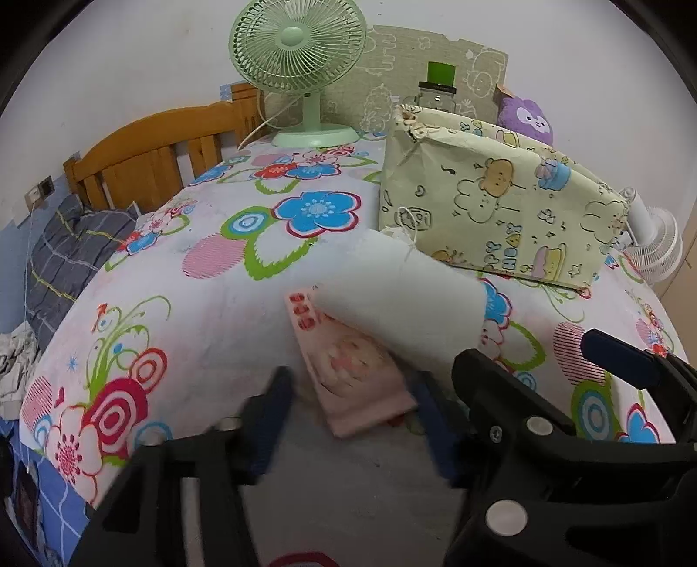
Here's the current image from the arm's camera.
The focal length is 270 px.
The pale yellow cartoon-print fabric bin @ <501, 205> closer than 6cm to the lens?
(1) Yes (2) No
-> 2
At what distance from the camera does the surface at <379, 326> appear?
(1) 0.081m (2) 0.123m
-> 2
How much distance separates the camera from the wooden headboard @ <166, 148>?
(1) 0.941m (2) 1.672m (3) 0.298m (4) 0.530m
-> 4
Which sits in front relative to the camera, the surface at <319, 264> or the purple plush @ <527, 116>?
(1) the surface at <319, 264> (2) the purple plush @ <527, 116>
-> 1
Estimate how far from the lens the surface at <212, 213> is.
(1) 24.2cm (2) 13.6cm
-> 1
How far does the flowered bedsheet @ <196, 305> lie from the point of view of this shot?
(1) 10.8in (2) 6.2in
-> 2
